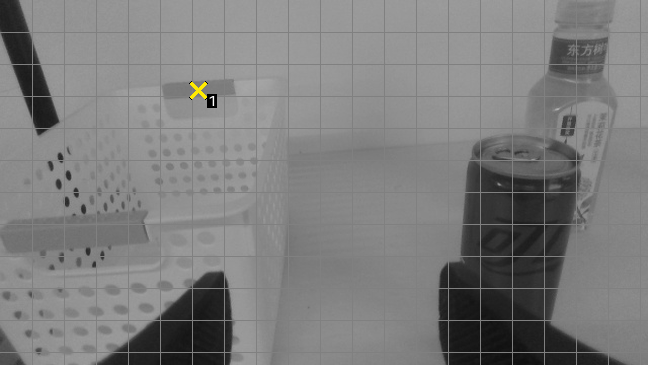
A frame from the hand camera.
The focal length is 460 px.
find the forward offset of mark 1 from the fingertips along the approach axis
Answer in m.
0.348 m
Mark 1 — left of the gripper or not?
yep
